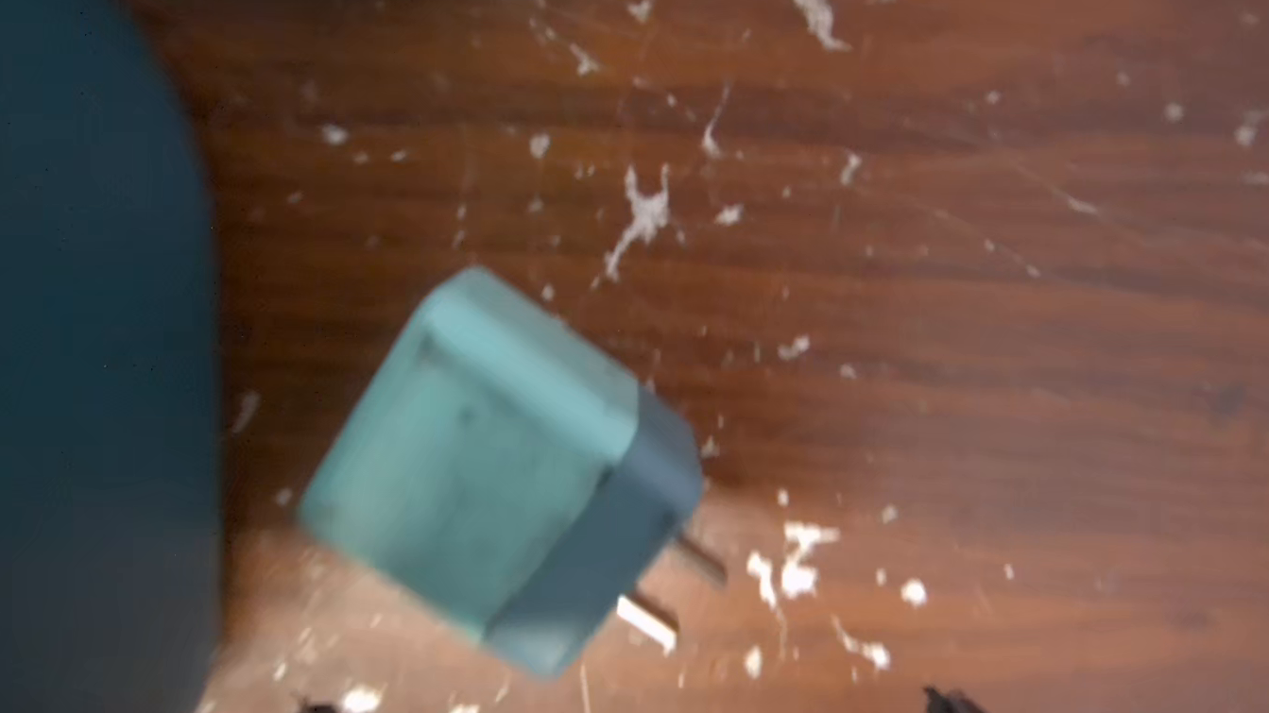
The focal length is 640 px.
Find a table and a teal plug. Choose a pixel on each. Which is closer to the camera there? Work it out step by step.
Table: at (1056, 305), depth: about 10.9 cm
Teal plug: at (504, 470), depth: about 8.5 cm
Comparison: 8.5 < 10.9
Answer: teal plug
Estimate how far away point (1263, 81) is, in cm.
9.8
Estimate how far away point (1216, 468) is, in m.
0.12
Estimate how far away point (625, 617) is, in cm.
12.7
